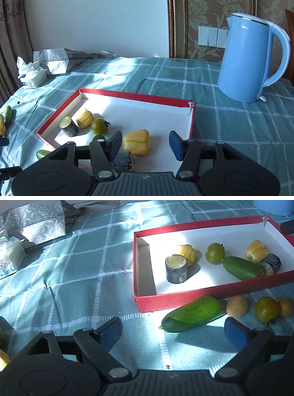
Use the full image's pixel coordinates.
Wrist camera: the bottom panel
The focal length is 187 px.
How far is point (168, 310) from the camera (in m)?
0.257
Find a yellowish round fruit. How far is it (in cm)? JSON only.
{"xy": [237, 306], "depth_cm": 22.8}
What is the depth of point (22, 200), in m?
0.570
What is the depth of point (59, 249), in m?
0.419
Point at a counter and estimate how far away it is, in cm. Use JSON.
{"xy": [79, 265], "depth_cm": 35.4}
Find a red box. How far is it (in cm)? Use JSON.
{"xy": [229, 287], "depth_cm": 24.7}
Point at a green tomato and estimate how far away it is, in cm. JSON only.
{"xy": [215, 253], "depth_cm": 30.7}
